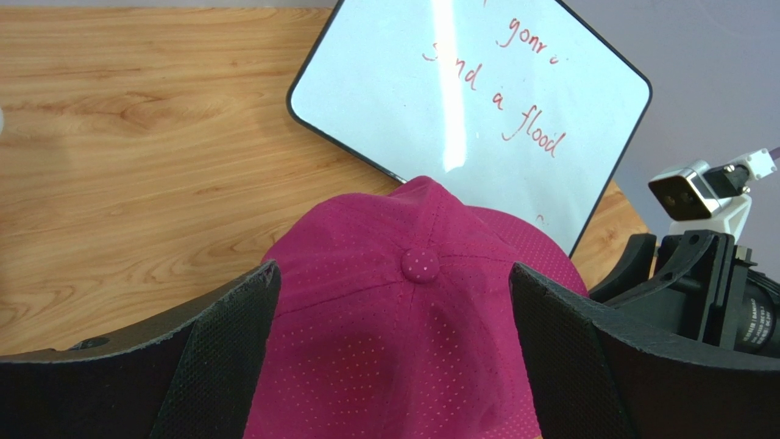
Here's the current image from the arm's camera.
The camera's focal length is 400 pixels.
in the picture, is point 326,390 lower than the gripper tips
Yes.
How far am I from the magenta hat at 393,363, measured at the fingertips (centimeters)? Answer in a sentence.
Measured at the fingertips, my distance to the magenta hat at 393,363 is 4.0 centimeters.
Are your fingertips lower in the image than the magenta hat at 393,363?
No.
